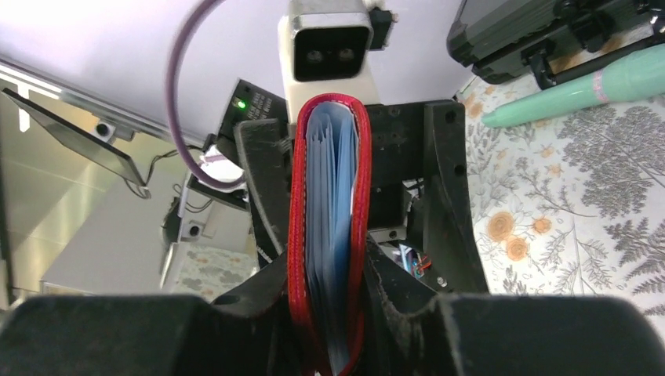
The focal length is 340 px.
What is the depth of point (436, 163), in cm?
19.5
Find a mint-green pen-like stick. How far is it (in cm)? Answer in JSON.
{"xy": [629, 81], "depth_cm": 31.2}
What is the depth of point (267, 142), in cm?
17.8
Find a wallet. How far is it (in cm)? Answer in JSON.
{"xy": [331, 178], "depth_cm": 11.1}
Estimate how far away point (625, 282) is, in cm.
29.0
